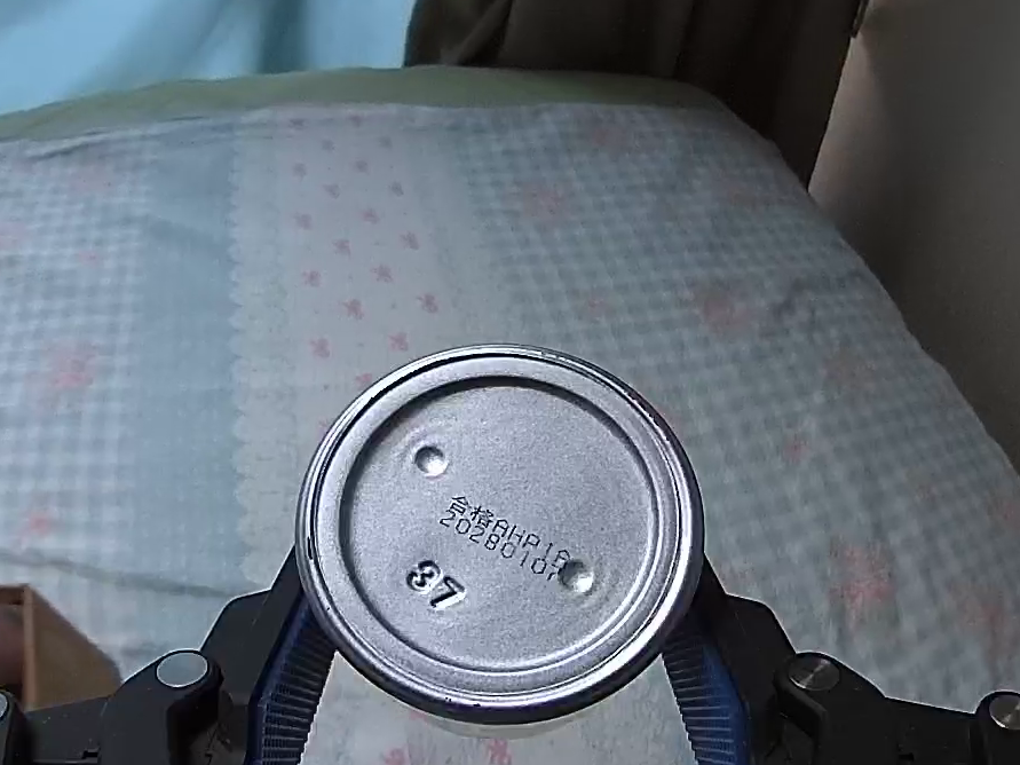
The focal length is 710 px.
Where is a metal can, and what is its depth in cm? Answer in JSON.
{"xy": [497, 513], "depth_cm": 9.3}
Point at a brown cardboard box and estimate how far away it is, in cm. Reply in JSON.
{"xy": [57, 668], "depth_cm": 20.1}
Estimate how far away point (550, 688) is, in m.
0.079
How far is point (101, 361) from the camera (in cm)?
37.6
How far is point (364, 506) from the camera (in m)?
0.092
